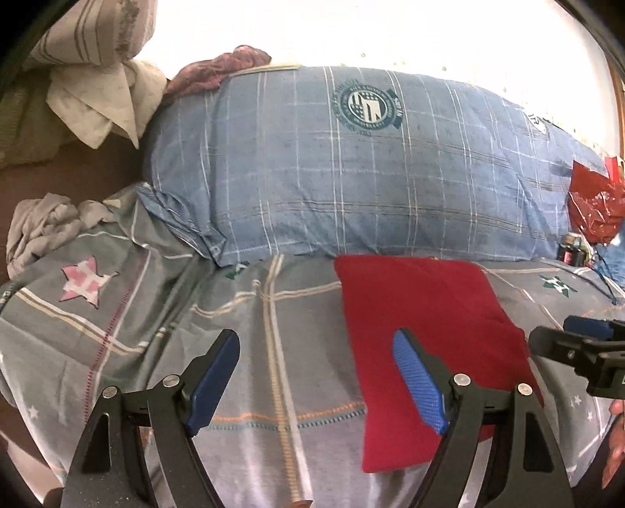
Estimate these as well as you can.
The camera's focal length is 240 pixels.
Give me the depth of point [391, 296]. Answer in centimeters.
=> approximately 31.4 cm
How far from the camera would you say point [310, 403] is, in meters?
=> approximately 0.206 m
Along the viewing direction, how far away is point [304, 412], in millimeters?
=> approximately 196 mm
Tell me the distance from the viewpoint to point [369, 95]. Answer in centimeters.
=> approximately 44.0 cm
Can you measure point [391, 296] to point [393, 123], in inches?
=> approximately 15.2 in
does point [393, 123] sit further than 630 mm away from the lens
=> no
